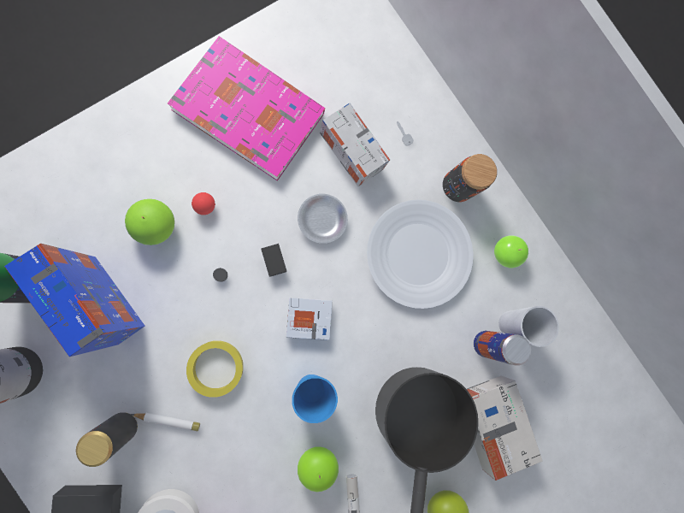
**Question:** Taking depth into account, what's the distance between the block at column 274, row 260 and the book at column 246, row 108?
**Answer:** ~298 millimetres

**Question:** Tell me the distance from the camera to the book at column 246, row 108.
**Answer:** ~899 millimetres

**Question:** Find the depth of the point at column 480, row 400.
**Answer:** ~870 millimetres

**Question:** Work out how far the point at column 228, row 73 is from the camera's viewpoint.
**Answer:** ~902 millimetres

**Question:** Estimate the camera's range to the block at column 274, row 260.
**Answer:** ~880 millimetres

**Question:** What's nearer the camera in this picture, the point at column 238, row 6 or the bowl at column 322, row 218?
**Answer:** the bowl at column 322, row 218

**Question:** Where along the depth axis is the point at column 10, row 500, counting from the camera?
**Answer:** ~1518 millimetres

